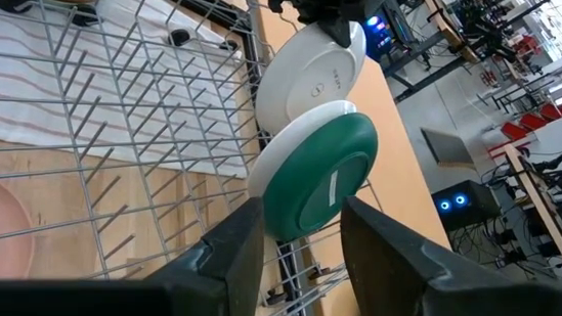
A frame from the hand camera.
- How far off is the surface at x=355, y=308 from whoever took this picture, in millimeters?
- around 684 millimeters
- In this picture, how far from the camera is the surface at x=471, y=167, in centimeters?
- around 378.5 centimeters
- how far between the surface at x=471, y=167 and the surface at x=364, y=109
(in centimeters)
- around 322.3 centimeters
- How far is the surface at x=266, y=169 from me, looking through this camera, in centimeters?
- around 45.3 centimeters
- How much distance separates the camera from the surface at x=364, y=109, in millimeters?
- around 1159 millimeters
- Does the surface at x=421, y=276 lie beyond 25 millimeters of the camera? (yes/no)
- yes
